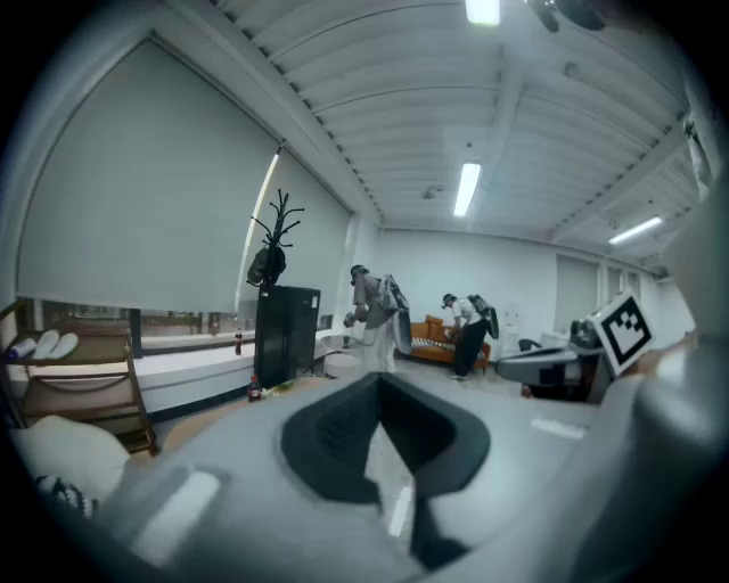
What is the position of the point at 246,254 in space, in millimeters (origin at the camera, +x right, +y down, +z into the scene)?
(-1087, -283, 1309)

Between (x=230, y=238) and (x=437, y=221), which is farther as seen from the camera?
(x=437, y=221)

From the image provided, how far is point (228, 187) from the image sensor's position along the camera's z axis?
1.019 metres

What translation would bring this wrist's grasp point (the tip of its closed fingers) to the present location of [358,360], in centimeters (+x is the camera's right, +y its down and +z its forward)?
(-16.0, 89.0, 197.5)

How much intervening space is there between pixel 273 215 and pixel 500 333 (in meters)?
3.743

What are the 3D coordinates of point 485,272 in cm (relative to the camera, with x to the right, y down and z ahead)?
(214.1, -25.8, 283.2)

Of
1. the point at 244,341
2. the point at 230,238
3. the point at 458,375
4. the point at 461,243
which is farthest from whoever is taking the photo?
the point at 461,243

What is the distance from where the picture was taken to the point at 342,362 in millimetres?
1941

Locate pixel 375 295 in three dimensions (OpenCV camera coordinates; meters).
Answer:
(0.051, 0.088, 1.699)

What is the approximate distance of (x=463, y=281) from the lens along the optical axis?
2977 mm

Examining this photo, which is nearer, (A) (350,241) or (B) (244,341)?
(B) (244,341)

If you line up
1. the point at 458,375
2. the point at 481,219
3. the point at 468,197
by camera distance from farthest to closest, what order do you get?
the point at 481,219 > the point at 458,375 > the point at 468,197

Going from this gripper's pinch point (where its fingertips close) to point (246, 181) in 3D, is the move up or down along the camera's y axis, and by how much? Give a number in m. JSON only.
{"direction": "up", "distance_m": 0.959}

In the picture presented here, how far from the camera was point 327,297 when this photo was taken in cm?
252.2

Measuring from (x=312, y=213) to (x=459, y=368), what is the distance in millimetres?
2959

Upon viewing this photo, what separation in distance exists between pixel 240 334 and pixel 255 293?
1.354ft

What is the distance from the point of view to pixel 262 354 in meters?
1.046

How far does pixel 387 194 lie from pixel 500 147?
5.922 feet

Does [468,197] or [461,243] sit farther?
[461,243]

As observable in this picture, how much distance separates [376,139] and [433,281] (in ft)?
8.241

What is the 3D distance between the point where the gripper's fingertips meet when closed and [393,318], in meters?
1.529

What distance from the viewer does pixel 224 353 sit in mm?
1124

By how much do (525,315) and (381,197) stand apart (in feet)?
10.956

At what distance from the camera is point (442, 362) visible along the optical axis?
268.4 centimetres

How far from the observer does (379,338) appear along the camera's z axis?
161.2 centimetres

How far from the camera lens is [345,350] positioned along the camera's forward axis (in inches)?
69.68

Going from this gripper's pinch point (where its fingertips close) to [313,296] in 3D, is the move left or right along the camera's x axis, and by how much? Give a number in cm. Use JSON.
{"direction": "left", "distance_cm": 49.2}
